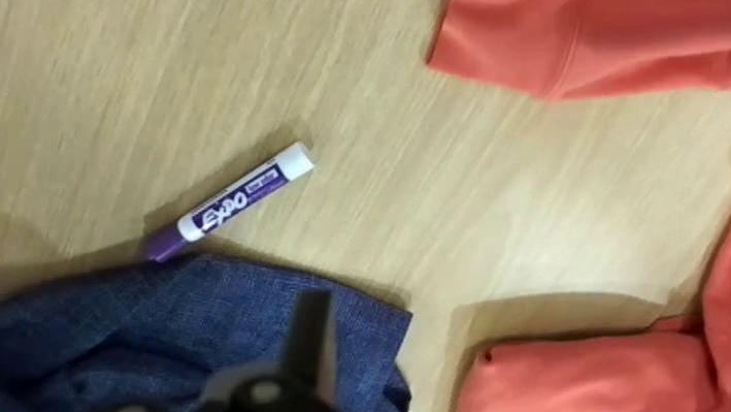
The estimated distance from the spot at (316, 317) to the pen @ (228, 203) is 0.318 meters.
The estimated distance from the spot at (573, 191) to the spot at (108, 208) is 0.301 meters.
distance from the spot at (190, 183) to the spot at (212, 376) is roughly 0.149 meters
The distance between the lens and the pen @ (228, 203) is 0.450 meters.
